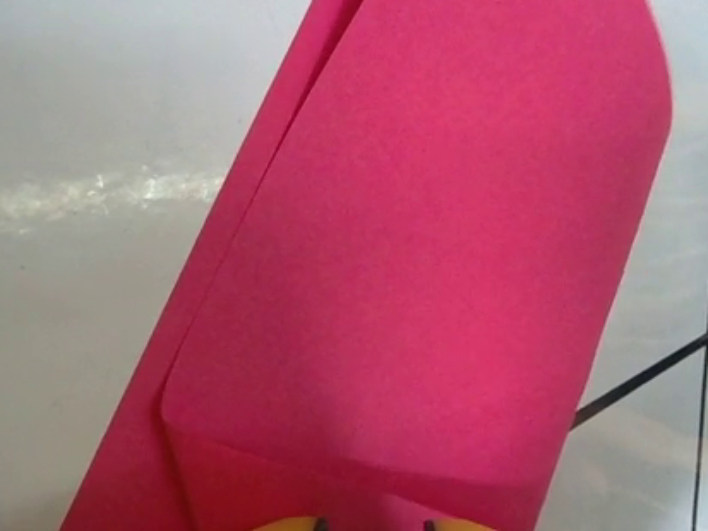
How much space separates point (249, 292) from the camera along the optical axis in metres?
0.086

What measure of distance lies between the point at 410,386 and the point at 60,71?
6.6 cm

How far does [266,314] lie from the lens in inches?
3.45

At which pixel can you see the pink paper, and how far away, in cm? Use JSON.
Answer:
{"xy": [422, 230], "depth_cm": 10.5}

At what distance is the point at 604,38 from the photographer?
0.449 ft

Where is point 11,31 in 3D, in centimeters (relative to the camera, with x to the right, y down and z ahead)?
(-3.3, -2.2, 6.6)

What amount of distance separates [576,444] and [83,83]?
12.9 cm

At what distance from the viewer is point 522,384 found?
12.9cm

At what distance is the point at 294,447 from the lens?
0.092m

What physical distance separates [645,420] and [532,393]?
66mm

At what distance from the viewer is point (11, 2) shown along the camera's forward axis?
6.6 cm

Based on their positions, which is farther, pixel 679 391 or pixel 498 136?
pixel 679 391

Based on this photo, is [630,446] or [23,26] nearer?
[23,26]

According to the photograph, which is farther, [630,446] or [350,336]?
[630,446]

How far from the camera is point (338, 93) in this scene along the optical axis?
93 mm

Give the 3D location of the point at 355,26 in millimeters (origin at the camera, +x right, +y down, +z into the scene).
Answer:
(0, -33, 94)

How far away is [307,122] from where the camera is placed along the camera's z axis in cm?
9.0

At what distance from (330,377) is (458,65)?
53mm
